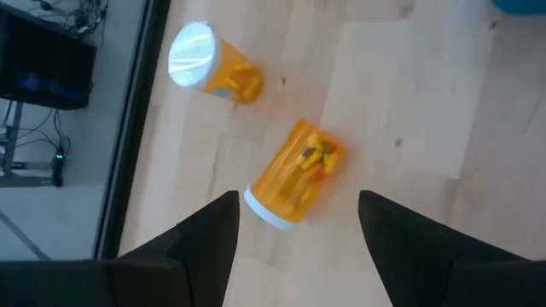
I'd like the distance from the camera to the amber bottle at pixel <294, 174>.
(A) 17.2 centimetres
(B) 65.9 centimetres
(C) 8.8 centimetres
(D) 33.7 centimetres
A
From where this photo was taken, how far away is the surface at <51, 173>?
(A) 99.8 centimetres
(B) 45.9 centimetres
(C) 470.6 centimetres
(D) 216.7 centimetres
D
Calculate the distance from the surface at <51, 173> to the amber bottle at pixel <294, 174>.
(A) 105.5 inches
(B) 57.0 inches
A
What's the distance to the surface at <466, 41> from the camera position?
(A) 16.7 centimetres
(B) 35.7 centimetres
A
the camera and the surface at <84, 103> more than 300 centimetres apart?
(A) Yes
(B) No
B
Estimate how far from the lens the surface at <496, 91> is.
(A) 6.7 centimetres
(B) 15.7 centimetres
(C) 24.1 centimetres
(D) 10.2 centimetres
B
